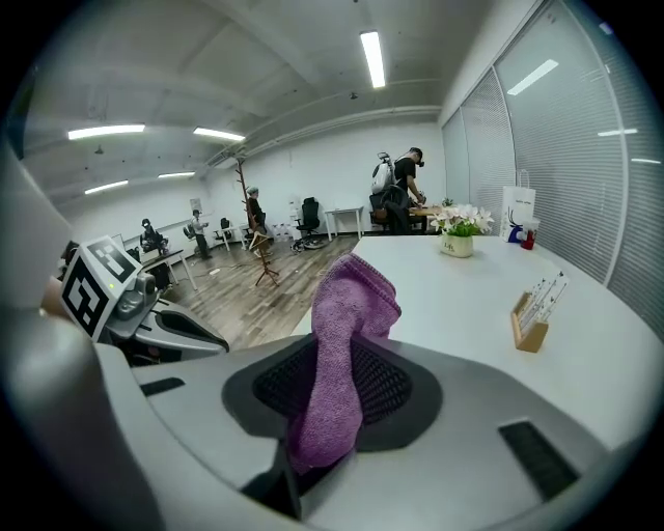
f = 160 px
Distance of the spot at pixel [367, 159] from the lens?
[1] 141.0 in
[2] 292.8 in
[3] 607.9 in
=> 1
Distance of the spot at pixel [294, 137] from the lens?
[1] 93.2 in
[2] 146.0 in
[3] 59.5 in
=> 2
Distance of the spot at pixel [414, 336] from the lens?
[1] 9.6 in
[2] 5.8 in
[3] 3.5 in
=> 1
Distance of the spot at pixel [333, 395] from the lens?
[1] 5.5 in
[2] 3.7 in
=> 2
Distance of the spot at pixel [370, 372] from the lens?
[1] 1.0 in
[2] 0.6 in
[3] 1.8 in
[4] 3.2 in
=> 4
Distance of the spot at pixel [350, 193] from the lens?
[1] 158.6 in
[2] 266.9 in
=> 1
